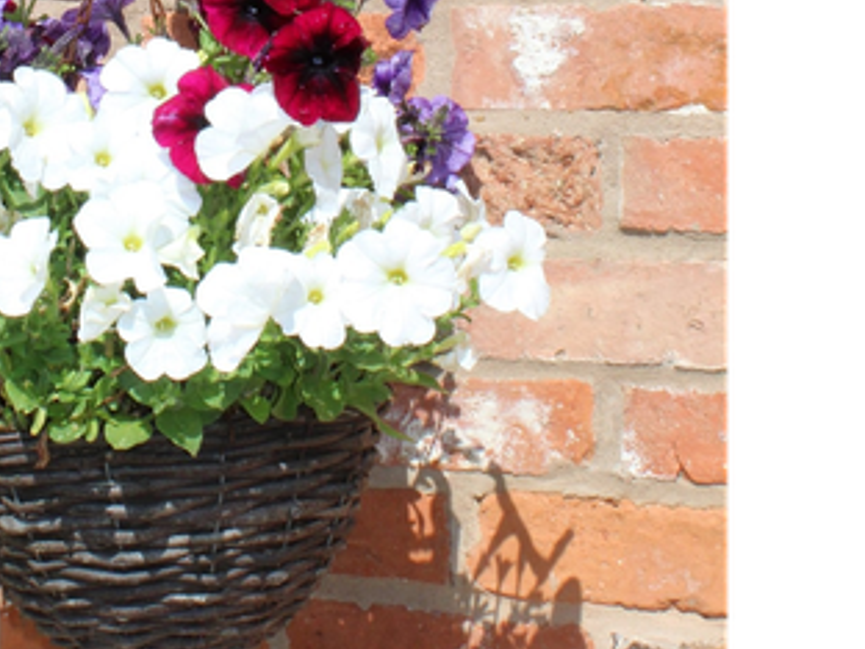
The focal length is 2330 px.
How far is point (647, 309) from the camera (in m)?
1.822
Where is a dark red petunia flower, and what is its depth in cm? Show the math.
Position in the image: (320, 65)
Edges: (311, 123), (325, 6)
Apparent span = √((325 − 311)² + (123 − 6)²) = 118 px
Physical span ≈ 7.4 cm
Depth = focal length × physical span / apparent span = 2330 × 7.4 / 118 = 146.1 cm
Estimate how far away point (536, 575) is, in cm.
185.6
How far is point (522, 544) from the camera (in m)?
1.860
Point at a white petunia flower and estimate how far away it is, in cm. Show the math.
Position in the image: (397, 284)
Edges: (378, 231), (417, 345)
Apparent span = √((417 − 378)² + (345 − 231)²) = 120 px
Physical span ≈ 7.7 cm
Depth = focal length × physical span / apparent span = 2330 × 7.7 / 120 = 149.5 cm
